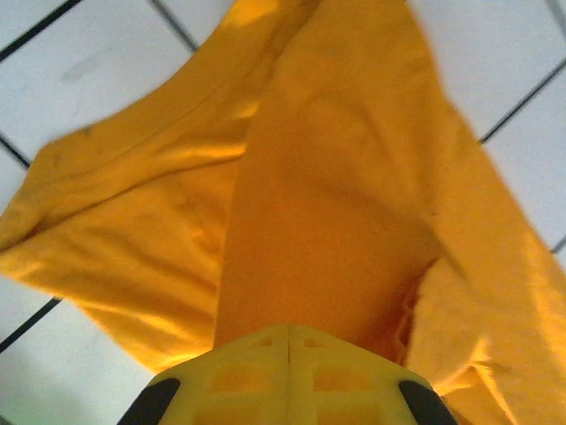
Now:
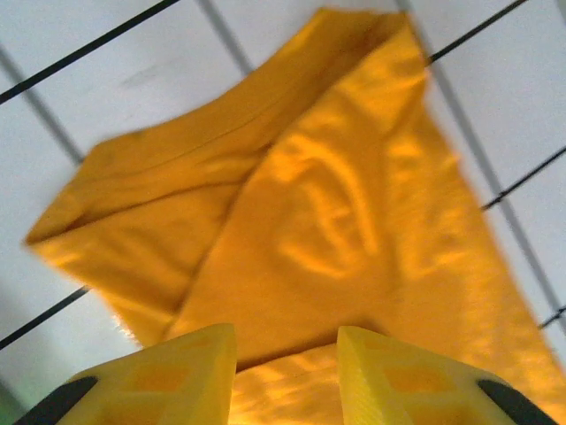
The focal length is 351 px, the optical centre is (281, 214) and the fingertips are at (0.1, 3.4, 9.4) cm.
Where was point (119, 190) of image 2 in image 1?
[74, 192]
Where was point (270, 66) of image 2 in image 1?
[216, 40]
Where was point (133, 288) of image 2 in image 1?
[106, 290]
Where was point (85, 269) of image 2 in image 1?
[50, 278]
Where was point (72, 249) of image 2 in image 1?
[31, 259]
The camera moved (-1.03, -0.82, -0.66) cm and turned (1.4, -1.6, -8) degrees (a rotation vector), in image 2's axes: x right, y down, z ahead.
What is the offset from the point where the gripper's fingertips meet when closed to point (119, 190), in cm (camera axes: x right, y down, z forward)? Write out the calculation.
Match in image 1: (74, 192)
Lens distortion: small
With the camera's turn undone = (74, 192) rotated by (-1.4, 1.6, 8) degrees = (92, 173)
Shift in x = 92 − 119 = -27 px
Pixels from centre = 92 − 281 = -189 px
Depth = (focal length × move right − pixels from centre × move ahead) ÷ shift = (351 × (-1.03) − (-189) × (-0.66)) ÷ (-27) = (-361.53 − 124.74) ÷ (-27) = -486.27 ÷ (-27) = 18.0 cm
Right of the camera = (x − centre x) × depth ÷ focal length = (119 − 281) × 18.0 ÷ 351 = -8.3 cm
Down from the camera = (y − centre y) × depth ÷ focal length = (190 − 214) × 18.0 ÷ 351 = -1.2 cm
From the fingertips = (right, down, depth) − fingertips = (-8.3, -1.2, 18.0) − (0.1, 3.4, 9.4) = (-8.4, -4.6, 8.6) cm
If I closed now, would that point be between the fingertips? no
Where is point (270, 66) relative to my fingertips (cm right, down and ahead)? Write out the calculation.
Match in image 1: (216, 40)
Lens distortion: small
With the camera's turn undone = (216, 40) rotated by (-1.4, 1.6, 8) degrees = (251, 45)
Shift in y = 45 − 66 = -21 px
Pixels from centre = 45 − 214 = -169 px
Depth = (focal length × move down − pixels from centre × move ahead) ÷ shift = (351 × (-0.82) − (-169) × (-0.66)) ÷ (-21) = (-287.82 − 111.54) ÷ (-21) = -399.36 ÷ (-21) = 19.0 cm
Right of the camera = (x − centre x) × depth ÷ focal length = (270 − 281) × 19.0 ÷ 351 = -0.6 cm
Down from the camera = (y − centre y) × depth ÷ focal length = (66 − 214) × 19.0 ÷ 351 = -8.0 cm
From the fingertips = (right, down, depth) − fingertips = (-0.6, -8.0, 19.0) − (0.1, 3.4, 9.4) = (-0.7, -11.4, 9.6) cm
If I closed now, would that point be between the fingertips? no
